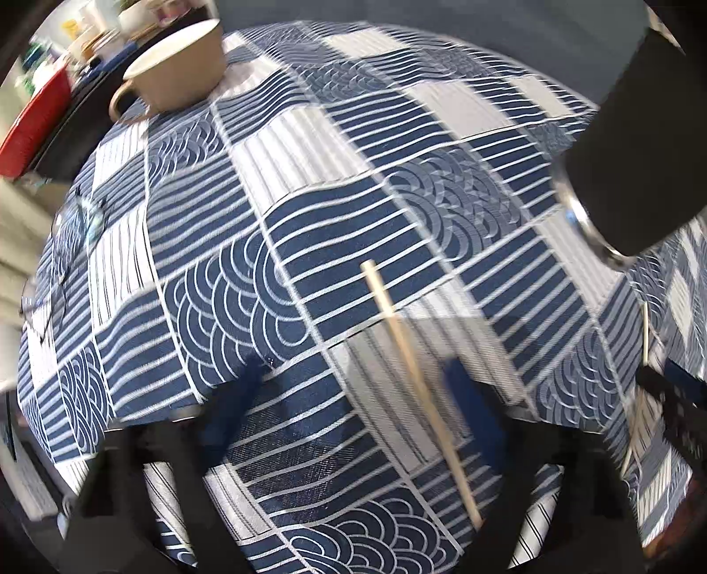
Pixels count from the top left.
### Depth check: which is nearer the camera, the spot at (123, 244) or the spot at (230, 390)?
Closer: the spot at (230, 390)

### The spot at (377, 91) from the spot at (256, 242), distance?
I get 15.7 cm.

### Guess how far the spot at (377, 91) is from the lens.
About 17.7 cm from the camera.

### How far away from the viewer does the spot at (451, 319) sit?
I'd estimate 12.6 cm.

